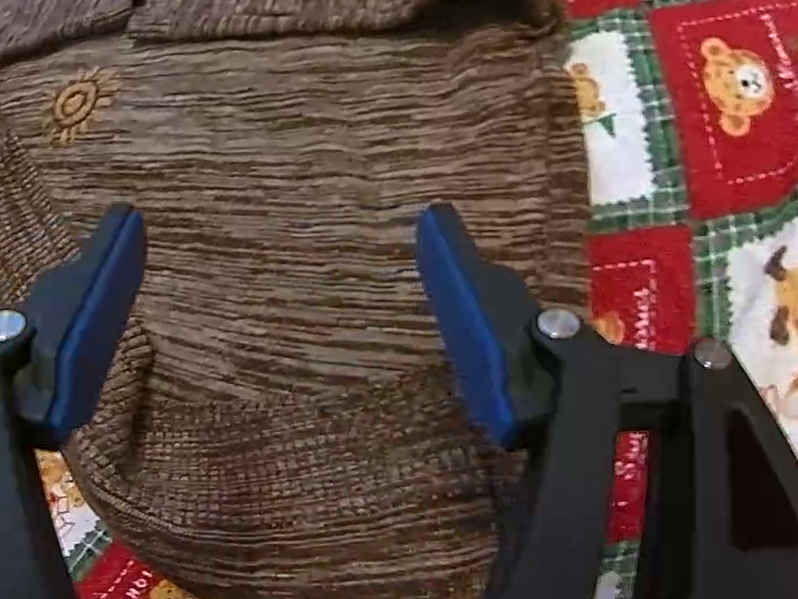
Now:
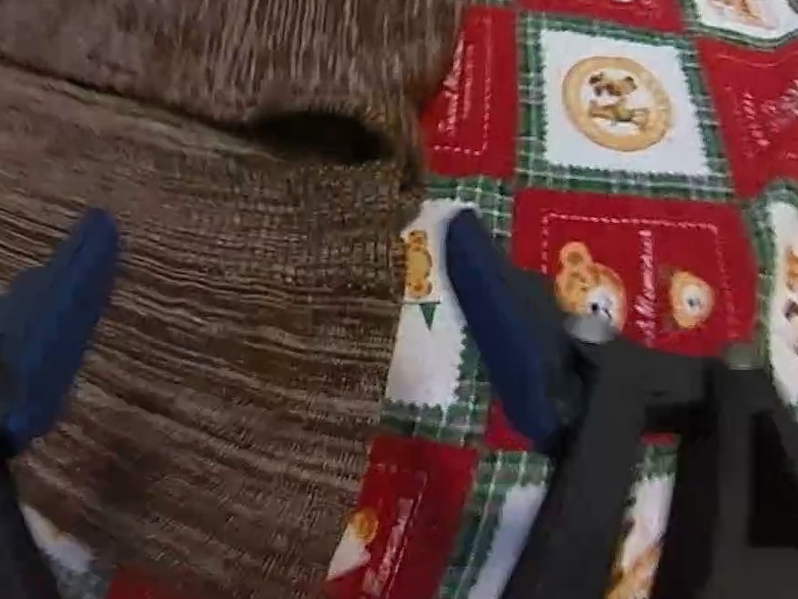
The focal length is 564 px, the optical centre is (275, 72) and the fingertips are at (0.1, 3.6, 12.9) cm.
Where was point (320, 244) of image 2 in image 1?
[498, 94]
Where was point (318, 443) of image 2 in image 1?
[544, 257]
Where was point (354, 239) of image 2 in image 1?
[526, 81]
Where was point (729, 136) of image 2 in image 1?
out of view
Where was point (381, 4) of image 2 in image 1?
out of view
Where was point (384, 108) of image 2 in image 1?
out of view
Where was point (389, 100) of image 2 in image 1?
out of view
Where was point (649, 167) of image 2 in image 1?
out of view
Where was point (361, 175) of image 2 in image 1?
[517, 31]
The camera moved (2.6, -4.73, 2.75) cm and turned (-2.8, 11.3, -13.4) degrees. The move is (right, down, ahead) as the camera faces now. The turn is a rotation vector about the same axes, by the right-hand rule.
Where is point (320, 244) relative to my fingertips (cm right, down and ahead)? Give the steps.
In image 1: (498, 94)
Lens distortion: small
With the camera's turn undone = (498, 94) rotated by (2.8, -11.3, 13.4) degrees = (371, 102)
Parallax in y = 102 - 244 = -142 px
Pixels from centre = 102 - 72 = 30 px
Depth = (focal length * move down - pixels from centre * move ahead) / parallax = (564 * (-4.73) - 30 * 2.75) / (-142) = (-2667.72 - 82.5) / (-142) = -2750.22 / (-142) = 19.4 cm
Right of the camera ≈ 1.6 cm
Down from the camera ≈ 6.1 cm
From the fingertips = (right, down, depth) - fingertips = (1.6, 6.1, 19.4) - (0.1, 3.6, 12.9) = (1.5, 2.5, 6.5) cm
Between the fingers? no
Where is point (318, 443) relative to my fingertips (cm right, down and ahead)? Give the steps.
In image 1: (544, 257)
Lens distortion: too large to triangulate
Depth by eye ≈ 14.4 cm
Right of the camera ≈ 1.3 cm
Down from the camera ≈ 11.3 cm
From the fingertips = (right, down, depth) - fingertips = (1.3, 11.3, 14.4) - (0.1, 3.6, 12.9) = (1.2, 7.7, 1.5) cm
Between the fingers? no
